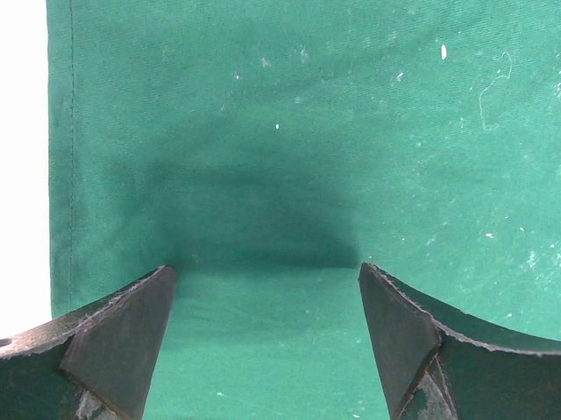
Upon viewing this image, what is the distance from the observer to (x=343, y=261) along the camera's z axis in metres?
0.16

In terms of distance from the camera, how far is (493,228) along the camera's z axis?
15.9 centimetres

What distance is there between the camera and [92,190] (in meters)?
0.13

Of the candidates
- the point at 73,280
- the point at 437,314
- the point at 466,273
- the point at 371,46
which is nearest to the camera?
the point at 437,314

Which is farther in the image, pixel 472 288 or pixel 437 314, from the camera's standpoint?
pixel 472 288

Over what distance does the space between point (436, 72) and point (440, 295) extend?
0.11m

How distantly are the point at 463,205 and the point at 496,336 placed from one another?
0.09m

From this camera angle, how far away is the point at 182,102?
0.391 feet

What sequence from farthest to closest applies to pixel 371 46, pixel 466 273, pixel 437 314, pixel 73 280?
pixel 466 273, pixel 73 280, pixel 371 46, pixel 437 314

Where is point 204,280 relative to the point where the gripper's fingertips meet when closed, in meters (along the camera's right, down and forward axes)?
(-0.028, 0.006, 0.004)

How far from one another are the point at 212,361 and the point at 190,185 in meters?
0.10

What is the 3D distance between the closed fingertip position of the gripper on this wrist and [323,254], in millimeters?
26

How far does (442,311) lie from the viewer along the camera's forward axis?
91 millimetres

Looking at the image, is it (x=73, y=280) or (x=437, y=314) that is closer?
(x=437, y=314)

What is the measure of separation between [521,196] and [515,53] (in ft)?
0.20

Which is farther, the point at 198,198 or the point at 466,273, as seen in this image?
the point at 466,273

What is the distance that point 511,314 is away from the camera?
0.19 meters

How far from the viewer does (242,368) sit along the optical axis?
0.18m

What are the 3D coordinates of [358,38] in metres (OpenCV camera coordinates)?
(0.025, -0.060, 0.117)

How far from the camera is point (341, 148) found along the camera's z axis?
0.13 metres

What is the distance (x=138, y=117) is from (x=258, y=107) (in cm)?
4.3

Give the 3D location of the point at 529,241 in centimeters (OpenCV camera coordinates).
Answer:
(11.9, 1.4, 16.5)

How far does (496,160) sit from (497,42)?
0.05 m

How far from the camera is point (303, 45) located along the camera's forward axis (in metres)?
0.12

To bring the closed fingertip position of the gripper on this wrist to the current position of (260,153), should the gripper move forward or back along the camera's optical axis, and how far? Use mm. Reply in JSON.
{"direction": "back", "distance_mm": 18}

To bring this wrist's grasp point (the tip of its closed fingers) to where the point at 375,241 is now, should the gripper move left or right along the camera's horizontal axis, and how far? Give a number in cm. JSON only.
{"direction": "right", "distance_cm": 4.8}

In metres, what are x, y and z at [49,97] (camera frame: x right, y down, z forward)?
(-0.080, -0.039, 0.114)
